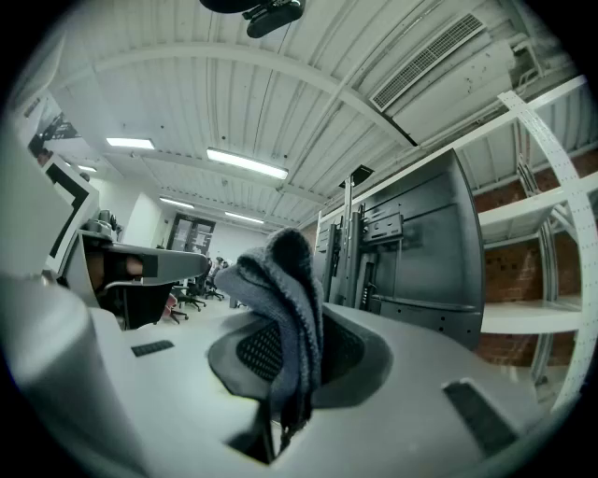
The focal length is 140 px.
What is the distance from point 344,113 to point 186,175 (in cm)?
366.8

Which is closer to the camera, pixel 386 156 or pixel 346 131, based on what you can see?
pixel 346 131

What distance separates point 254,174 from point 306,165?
1063mm

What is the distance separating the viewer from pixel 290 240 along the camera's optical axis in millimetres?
81

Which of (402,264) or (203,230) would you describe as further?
(203,230)

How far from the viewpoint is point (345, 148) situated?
1760mm

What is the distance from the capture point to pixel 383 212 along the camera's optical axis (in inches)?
20.21

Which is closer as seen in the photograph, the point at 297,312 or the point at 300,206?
the point at 297,312

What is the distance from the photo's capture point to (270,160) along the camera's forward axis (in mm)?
2178

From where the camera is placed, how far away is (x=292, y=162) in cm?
218.7

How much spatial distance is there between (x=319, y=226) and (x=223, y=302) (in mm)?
3417

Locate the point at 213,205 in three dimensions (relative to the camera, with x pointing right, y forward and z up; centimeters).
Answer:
(-280.4, 395.6, 93.3)

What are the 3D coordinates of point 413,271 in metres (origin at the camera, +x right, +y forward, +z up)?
(0.379, 0.403, -0.123)

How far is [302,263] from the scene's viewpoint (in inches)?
3.20

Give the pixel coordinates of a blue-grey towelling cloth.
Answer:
(277,286)

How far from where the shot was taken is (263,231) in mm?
5655

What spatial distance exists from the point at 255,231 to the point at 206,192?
2.470 meters

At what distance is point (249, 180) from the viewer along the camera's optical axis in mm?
2525
